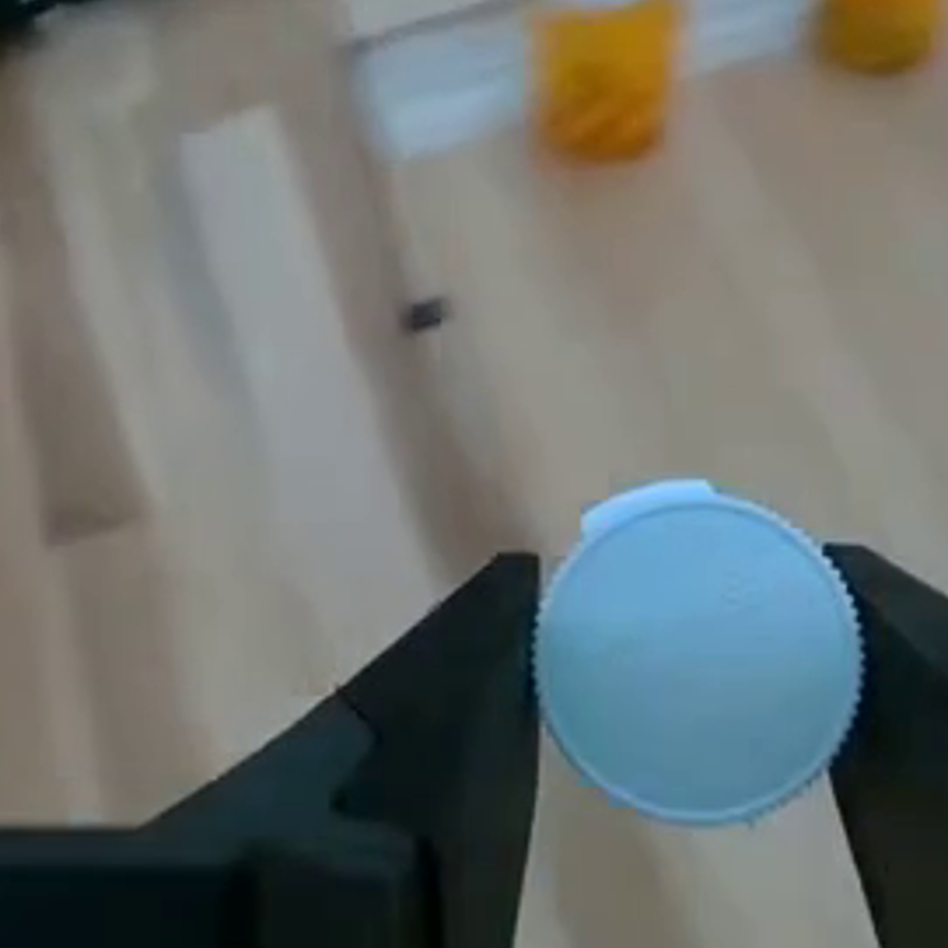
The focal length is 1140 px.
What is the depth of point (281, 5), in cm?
55.7
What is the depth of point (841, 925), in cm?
22.1
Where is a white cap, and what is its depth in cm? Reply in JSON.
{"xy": [697, 617], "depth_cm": 9.1}
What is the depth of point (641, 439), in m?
0.274
